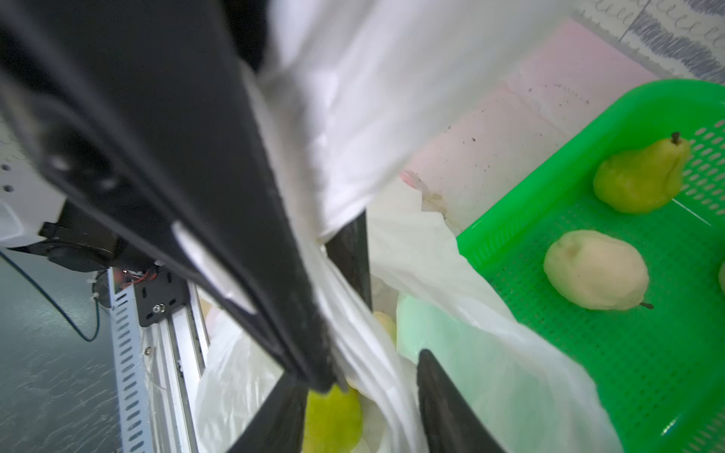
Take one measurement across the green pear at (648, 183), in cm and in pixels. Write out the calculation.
Actual size ≈ 6.4 cm
Edge pixels: (636, 150), (657, 208)
Apparent size = √((657 - 636)² + (208 - 150)²) = 62 px
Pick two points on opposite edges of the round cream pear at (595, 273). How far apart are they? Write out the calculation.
Actual size ≈ 6.7 cm
Edge pixels: (583, 307), (609, 236)
Apparent size = √((609 - 583)² + (307 - 236)²) = 76 px
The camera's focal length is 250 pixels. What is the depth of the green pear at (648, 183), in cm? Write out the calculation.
Depth = focal length × actual size / apparent size = 250 × 6.4 / 62 = 25.8 cm
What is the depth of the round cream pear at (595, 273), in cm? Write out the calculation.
Depth = focal length × actual size / apparent size = 250 × 6.7 / 76 = 22.0 cm
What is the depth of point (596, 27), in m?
0.412
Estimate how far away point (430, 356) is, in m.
0.089
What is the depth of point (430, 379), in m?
0.079
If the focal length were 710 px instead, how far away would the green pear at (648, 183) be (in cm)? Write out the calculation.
Depth = focal length × actual size / apparent size = 710 × 6.4 / 62 = 73.3 cm
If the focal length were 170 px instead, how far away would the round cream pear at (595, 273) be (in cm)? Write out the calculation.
Depth = focal length × actual size / apparent size = 170 × 6.7 / 76 = 15.0 cm
